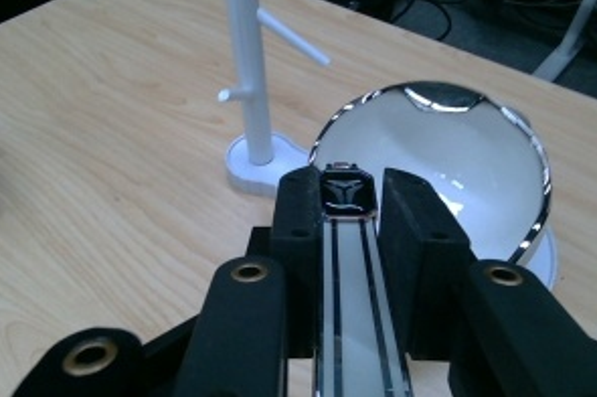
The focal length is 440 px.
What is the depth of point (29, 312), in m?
0.29
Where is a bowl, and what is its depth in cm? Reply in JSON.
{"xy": [428, 128], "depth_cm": 29.3}
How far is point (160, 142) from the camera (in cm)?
39.1
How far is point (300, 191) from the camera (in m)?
0.10
